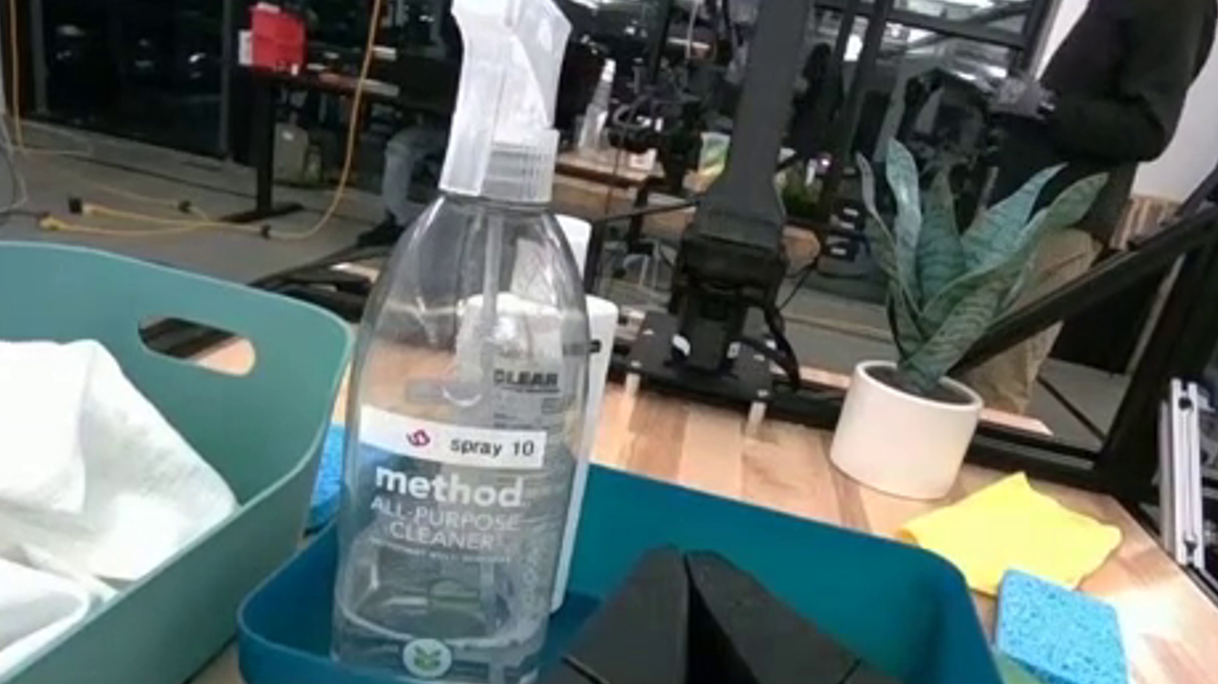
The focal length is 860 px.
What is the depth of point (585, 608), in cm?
42.3
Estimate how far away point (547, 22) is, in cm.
23.7
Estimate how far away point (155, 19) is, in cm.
432.4
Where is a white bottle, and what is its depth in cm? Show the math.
Location: (473, 338)
Endpoints: (366, 306), (588, 346)
Apparent span = sqrt((588 - 366)**2 + (346 - 306)**2) = 226 px
Physical span ~ 6.7 cm
Distance = focal length * physical span / apparent span = 860 * 6.7 / 226 = 25.5 cm
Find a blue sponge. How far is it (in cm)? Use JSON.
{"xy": [1057, 629], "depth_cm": 45.6}
